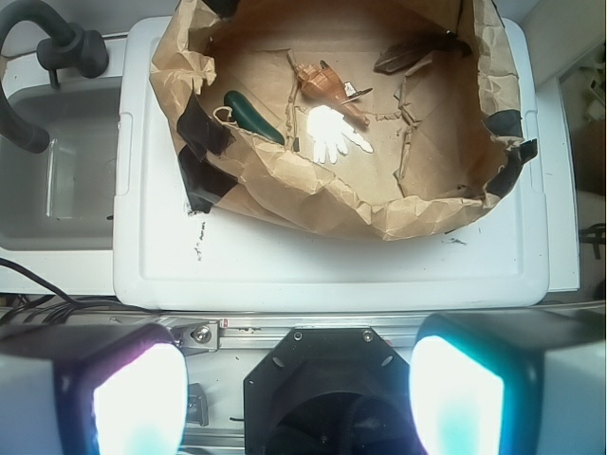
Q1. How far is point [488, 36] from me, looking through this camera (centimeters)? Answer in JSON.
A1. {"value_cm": 19.8}

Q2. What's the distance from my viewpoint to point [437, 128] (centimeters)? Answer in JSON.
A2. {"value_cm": 28.9}

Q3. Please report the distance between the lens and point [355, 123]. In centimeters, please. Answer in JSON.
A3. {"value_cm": 29.3}

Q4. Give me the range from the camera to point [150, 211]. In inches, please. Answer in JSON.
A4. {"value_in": 11.5}

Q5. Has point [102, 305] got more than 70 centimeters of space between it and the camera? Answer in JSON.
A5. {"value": false}

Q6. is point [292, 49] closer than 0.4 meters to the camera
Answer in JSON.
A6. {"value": true}

